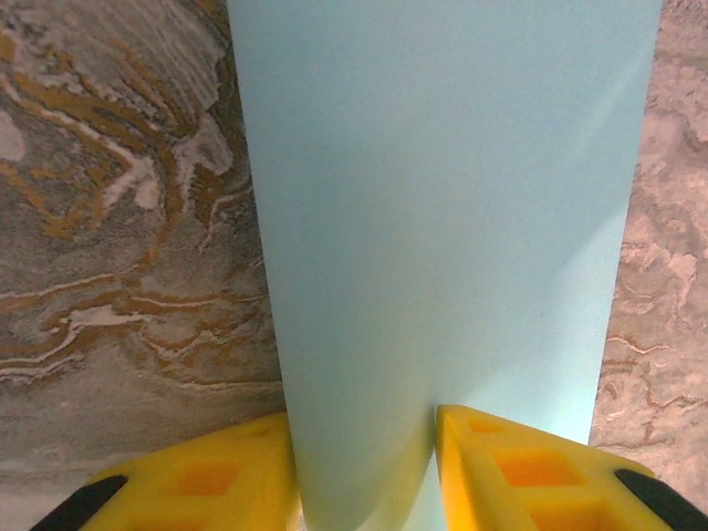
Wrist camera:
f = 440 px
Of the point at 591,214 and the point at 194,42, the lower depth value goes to the point at 194,42.
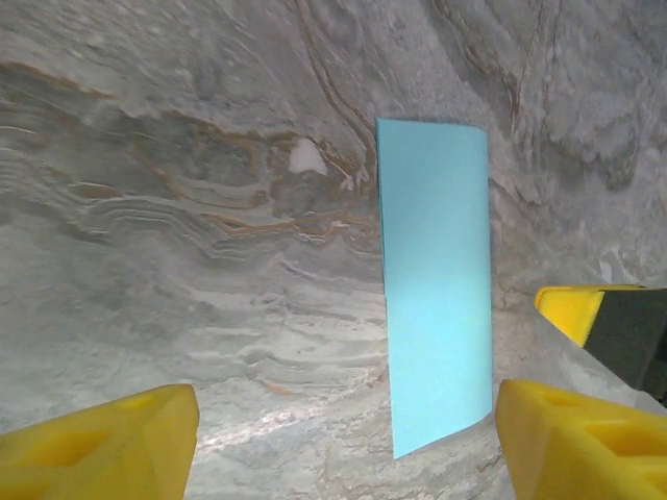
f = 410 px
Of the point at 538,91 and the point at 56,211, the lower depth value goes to the point at 56,211.
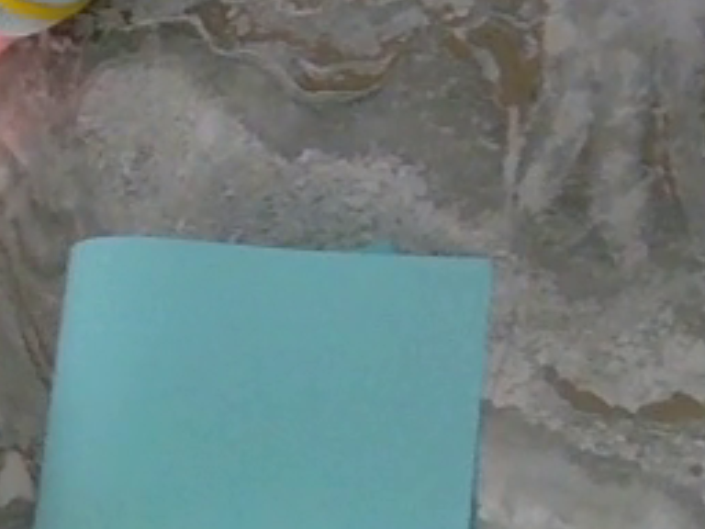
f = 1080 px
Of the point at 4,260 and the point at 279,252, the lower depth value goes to the point at 279,252.
